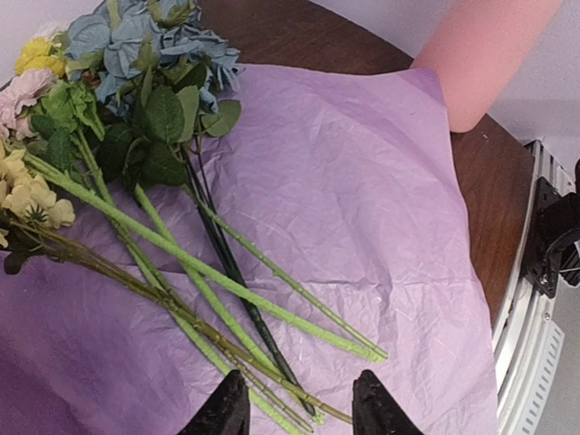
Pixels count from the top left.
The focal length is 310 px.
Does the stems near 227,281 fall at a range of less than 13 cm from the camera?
no
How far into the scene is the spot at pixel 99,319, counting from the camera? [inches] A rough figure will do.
Roughly 8 in from the viewpoint.
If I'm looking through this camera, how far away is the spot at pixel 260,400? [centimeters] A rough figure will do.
Roughly 20 cm.
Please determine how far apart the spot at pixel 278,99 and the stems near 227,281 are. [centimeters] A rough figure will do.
Roughly 22 cm in a straight line.
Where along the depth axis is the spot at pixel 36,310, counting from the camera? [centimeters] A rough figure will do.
I'd estimate 19 cm.
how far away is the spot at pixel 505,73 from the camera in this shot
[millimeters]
Looks like 265 mm.
